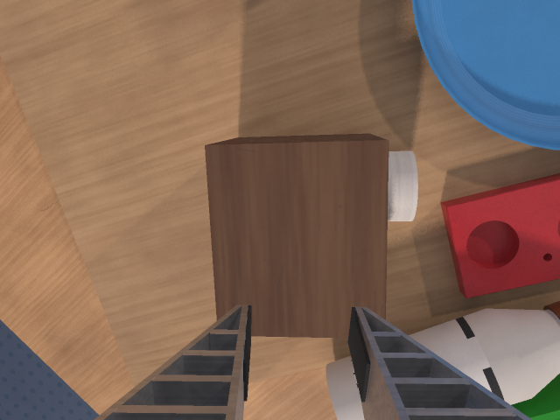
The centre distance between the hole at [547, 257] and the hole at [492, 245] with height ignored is 29 millimetres.
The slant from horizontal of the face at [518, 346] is 41°.
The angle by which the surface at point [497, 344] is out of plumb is 44°.
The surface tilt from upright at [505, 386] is 88°.
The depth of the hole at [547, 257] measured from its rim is 4 millimetres.
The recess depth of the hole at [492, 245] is 8 millimetres.
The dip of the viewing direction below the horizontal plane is 77°.
